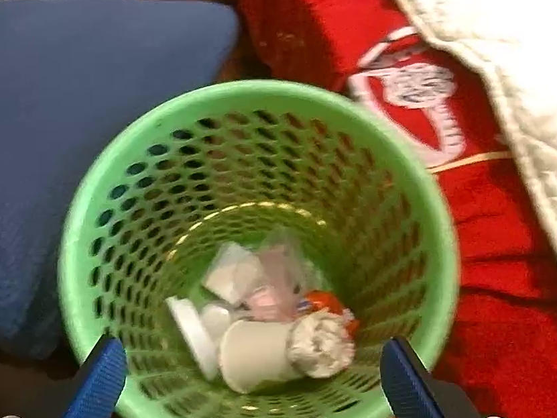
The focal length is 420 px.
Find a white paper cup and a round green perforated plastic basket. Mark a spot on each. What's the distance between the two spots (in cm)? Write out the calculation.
White paper cup: pixel (252, 352), depth ≈ 38.5 cm
Round green perforated plastic basket: pixel (237, 158), depth ≈ 37.3 cm
Difference across the image ≈ 18.2 cm
Depth difference = 38.5 − 37.3 = 1.2 cm
Distance = √(difference across the image² + depth difference²) = √(18.2² + 1.2²) = 18.2 cm
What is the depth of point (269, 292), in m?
0.465
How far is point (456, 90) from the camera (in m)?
0.310
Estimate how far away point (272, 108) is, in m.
0.315
